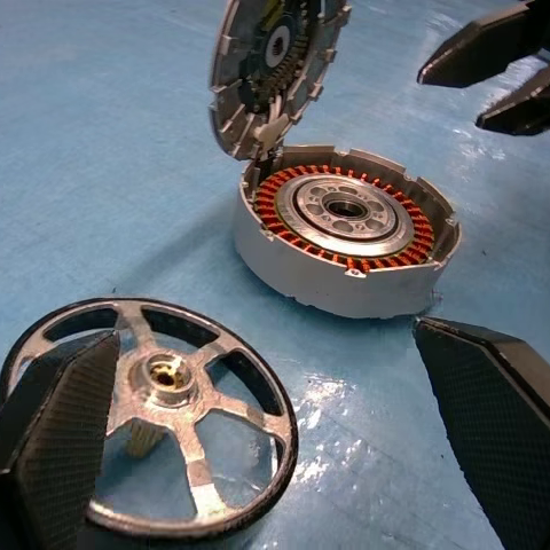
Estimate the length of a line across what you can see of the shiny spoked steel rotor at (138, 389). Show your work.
Physical size: about 8.2 cm
Endpoints: (74, 305), (243, 526)
Apparent size = sqrt((243 - 74)^2 + (526 - 305)^2) = 278 px
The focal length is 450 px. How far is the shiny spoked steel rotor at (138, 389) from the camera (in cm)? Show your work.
Depth = focal length * physical size / apparent size = 450 * 8.2 / 278 = 13.3 cm
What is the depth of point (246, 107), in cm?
18.1
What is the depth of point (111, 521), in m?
0.104
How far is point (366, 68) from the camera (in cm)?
41.1
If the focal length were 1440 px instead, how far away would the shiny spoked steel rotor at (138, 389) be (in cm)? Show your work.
Depth = focal length * physical size / apparent size = 1440 * 8.2 / 278 = 42.5 cm
